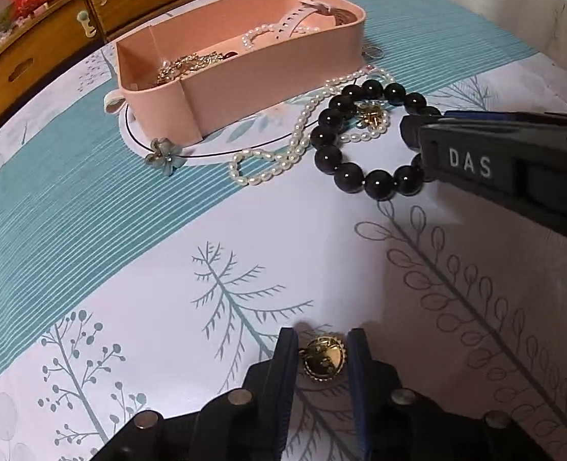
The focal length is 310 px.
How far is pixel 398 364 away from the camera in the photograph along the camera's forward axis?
12.2cm

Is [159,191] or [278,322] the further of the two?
[159,191]

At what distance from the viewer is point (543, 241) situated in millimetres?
139

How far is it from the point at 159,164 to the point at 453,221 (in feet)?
0.594

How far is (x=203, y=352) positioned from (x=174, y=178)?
11.0 cm

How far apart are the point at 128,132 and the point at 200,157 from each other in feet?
0.279

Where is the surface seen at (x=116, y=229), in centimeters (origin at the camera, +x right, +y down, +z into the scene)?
(-10.6, -0.2, 17.7)

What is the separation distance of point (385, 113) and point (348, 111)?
1.12 inches

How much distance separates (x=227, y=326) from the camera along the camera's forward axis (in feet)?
0.463

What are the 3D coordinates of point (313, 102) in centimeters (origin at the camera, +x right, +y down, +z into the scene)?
(1.9, -9.0, 20.5)

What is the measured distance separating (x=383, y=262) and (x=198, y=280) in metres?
0.094

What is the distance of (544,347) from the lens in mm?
111

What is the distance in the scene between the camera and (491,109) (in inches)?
7.68

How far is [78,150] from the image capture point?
0.226 m

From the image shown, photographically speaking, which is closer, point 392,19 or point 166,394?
point 166,394

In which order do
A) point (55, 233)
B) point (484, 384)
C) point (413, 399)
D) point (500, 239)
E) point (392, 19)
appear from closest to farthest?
point (413, 399), point (484, 384), point (500, 239), point (55, 233), point (392, 19)

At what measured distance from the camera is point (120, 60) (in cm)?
20.8

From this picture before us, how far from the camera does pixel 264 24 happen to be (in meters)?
0.276

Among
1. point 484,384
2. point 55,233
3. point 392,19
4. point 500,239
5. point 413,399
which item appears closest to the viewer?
point 413,399

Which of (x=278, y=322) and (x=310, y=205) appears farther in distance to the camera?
(x=310, y=205)

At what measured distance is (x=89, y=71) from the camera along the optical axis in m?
0.311

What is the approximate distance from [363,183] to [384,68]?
13.3 centimetres

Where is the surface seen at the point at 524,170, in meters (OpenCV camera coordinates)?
(0.057, -0.016, 0.057)
